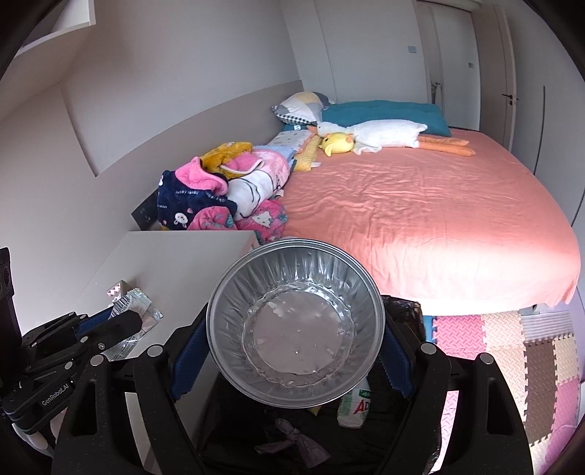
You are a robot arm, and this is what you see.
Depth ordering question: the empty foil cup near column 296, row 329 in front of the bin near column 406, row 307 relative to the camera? Yep
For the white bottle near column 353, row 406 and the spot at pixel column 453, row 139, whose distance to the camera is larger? The more distant is the spot at pixel column 453, row 139.
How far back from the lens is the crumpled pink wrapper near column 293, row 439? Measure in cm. About 35.0 centimeters.
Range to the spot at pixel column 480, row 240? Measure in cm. That's 61.1 centimeters.
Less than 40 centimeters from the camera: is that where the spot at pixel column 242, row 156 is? Nope
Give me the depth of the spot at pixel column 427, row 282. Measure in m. The spot at pixel column 427, row 282 sits about 0.739 meters away.
